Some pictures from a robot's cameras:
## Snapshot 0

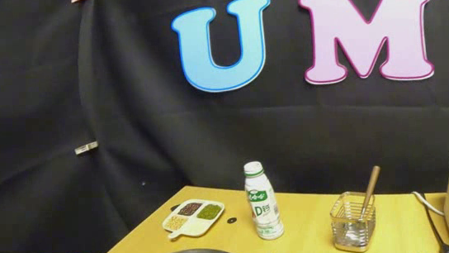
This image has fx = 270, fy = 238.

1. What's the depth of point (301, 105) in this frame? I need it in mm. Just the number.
791
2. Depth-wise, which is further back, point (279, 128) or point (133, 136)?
point (133, 136)
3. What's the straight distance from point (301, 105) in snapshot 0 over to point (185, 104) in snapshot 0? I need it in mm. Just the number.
411
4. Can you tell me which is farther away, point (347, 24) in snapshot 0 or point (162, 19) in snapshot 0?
point (162, 19) in snapshot 0
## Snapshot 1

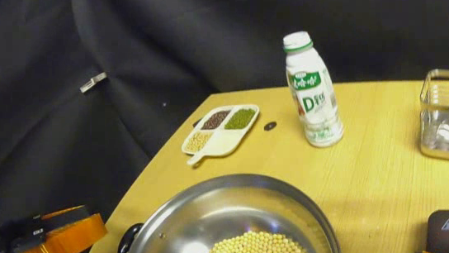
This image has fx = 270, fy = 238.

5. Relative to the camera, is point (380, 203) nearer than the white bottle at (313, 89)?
Yep.
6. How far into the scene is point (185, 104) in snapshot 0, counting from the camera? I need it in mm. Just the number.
954
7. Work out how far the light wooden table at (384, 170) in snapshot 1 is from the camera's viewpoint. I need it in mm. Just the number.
317
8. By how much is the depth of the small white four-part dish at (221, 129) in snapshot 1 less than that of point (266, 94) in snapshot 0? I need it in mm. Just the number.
246
